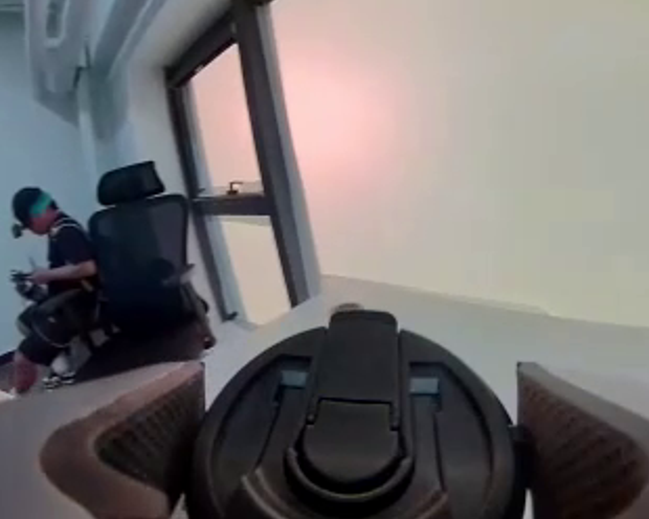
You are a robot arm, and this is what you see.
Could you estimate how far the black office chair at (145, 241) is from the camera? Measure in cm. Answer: I'd say 140.6 cm.
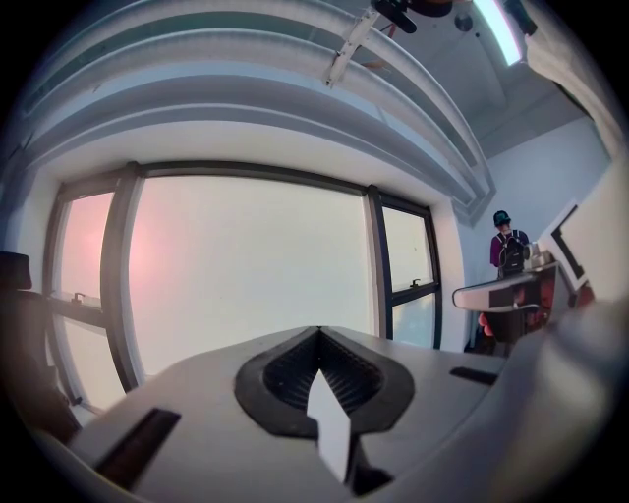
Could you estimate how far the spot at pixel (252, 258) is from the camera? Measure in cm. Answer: I'd say 78.6 cm.
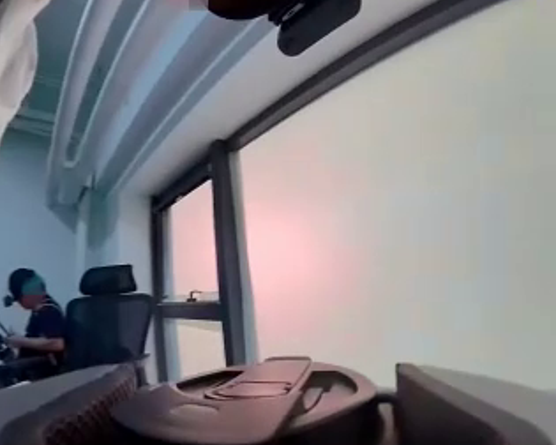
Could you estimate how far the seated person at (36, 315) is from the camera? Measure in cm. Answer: I'd say 124.6 cm.
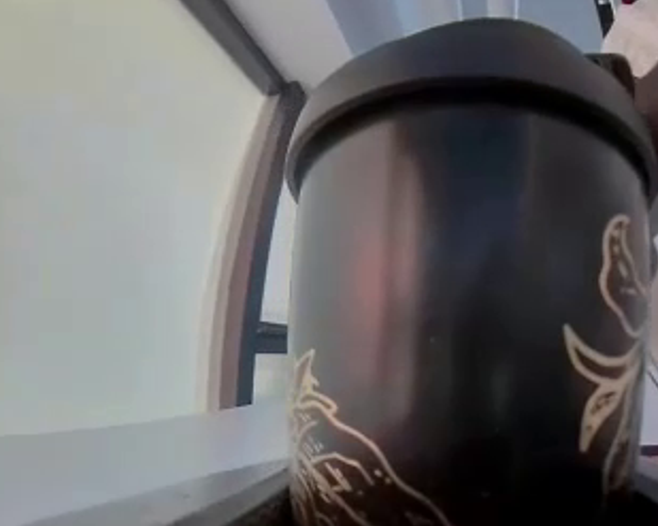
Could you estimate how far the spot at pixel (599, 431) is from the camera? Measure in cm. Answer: I'd say 5.3 cm.
